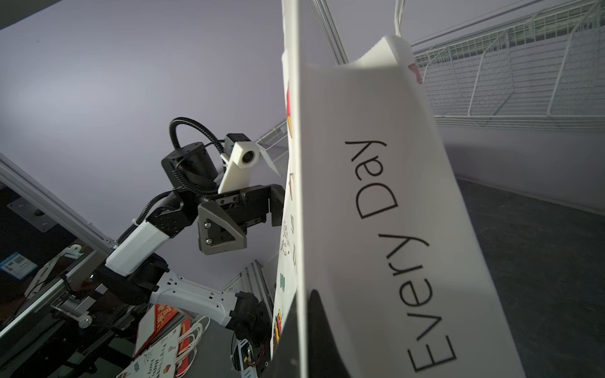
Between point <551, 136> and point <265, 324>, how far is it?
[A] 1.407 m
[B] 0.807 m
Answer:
[B]
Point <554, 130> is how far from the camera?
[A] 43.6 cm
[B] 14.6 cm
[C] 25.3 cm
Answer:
[A]
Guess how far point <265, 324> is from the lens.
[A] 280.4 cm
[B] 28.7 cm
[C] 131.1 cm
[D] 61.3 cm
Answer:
[D]
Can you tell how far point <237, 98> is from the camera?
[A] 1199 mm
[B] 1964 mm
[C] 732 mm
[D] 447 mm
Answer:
[C]
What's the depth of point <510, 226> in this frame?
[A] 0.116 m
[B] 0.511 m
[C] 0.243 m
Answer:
[B]
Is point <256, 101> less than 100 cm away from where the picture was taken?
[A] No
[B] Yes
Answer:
[B]
